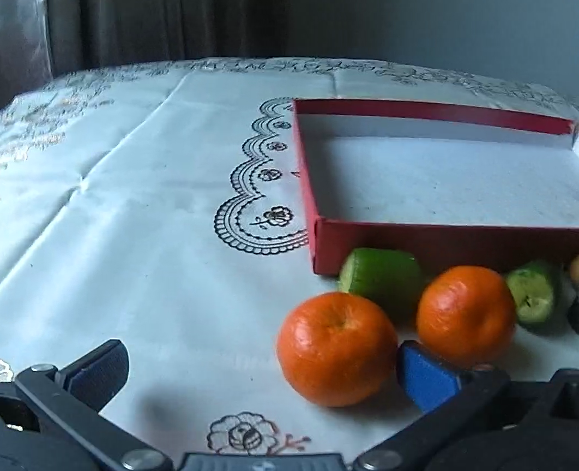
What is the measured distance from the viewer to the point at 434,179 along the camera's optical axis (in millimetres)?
288

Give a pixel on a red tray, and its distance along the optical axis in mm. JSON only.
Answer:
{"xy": [493, 240], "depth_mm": 189}

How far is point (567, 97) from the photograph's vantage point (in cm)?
57.3

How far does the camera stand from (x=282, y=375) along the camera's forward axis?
0.158 metres

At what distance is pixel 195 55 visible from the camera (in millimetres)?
928

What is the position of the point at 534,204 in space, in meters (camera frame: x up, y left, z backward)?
(0.025, -0.189, -0.271)

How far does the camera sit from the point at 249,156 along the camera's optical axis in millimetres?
317

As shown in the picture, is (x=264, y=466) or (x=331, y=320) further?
(x=331, y=320)

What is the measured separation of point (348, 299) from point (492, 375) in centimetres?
6.8

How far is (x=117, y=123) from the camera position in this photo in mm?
384

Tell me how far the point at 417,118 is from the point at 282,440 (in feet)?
0.982

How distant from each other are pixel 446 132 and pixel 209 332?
0.938ft

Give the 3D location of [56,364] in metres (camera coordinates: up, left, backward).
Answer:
(-0.057, 0.102, -0.152)

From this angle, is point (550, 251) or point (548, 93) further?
point (548, 93)

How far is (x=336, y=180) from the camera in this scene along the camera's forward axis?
0.281m

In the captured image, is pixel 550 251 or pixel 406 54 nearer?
pixel 550 251

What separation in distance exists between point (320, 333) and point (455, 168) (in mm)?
224

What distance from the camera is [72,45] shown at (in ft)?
2.074
